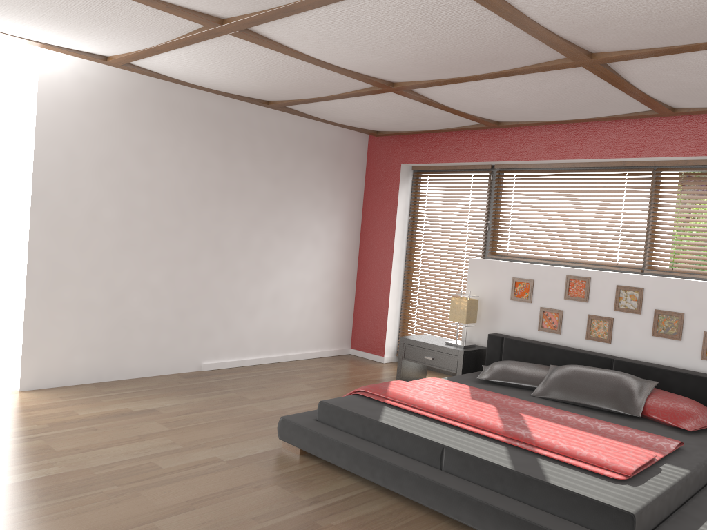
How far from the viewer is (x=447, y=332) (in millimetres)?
6162

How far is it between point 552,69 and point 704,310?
83.2 inches

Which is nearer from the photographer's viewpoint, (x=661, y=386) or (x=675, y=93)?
(x=675, y=93)

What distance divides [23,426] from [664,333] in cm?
436

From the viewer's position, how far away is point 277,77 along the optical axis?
412 centimetres

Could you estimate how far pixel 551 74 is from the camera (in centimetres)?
366

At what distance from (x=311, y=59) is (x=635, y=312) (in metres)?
3.02

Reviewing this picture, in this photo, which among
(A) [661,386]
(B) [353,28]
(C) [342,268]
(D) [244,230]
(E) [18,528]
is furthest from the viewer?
(C) [342,268]

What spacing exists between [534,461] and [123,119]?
381 centimetres

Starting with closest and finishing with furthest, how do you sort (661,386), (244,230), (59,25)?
(59,25) → (661,386) → (244,230)

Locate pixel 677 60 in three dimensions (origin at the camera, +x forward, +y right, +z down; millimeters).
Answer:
(3183, 1685, -1064)

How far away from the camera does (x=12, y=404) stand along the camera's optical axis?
4072mm

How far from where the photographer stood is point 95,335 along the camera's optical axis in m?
4.74

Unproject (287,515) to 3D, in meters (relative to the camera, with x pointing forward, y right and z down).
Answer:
(2.82, -0.30, 1.16)

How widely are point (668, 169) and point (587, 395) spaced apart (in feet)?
6.50

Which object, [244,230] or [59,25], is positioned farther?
[244,230]

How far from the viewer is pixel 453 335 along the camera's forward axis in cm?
608

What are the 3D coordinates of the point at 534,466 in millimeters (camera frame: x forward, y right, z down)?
(2863, 848, 941)

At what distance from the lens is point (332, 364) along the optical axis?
6.18 meters

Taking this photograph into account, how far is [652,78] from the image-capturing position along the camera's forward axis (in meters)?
3.51

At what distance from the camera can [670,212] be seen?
15.7 ft

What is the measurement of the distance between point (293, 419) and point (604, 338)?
8.55ft
